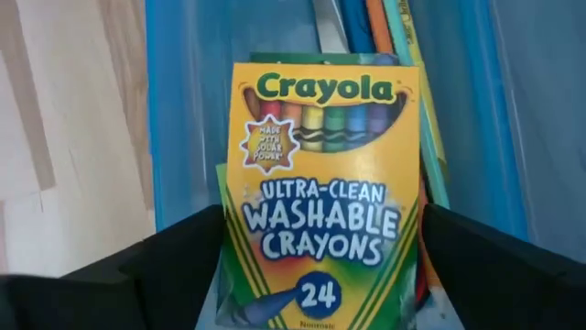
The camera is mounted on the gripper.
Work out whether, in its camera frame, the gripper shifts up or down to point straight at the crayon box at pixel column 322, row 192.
up
